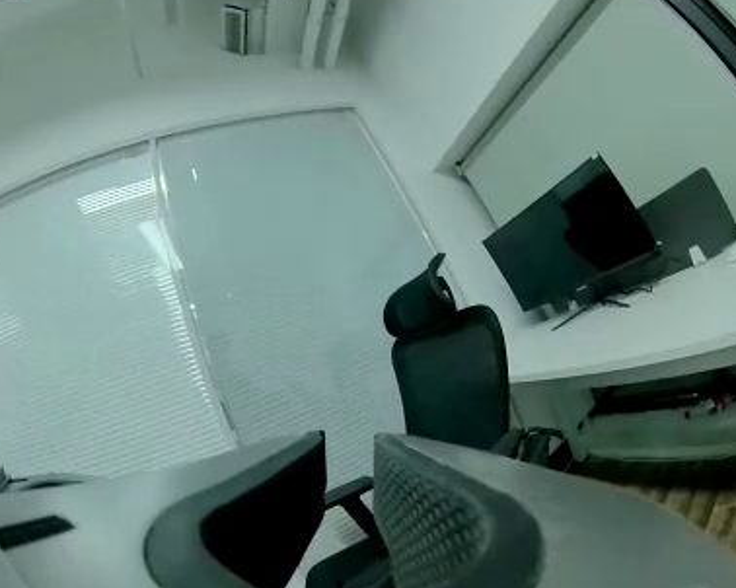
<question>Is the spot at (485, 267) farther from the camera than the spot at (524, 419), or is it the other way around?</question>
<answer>The spot at (485, 267).</answer>
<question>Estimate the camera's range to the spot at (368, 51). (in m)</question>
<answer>1.85 m.</answer>
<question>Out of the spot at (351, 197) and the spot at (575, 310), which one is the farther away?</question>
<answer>The spot at (351, 197).</answer>
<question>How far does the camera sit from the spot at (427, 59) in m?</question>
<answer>1.47 m.</answer>
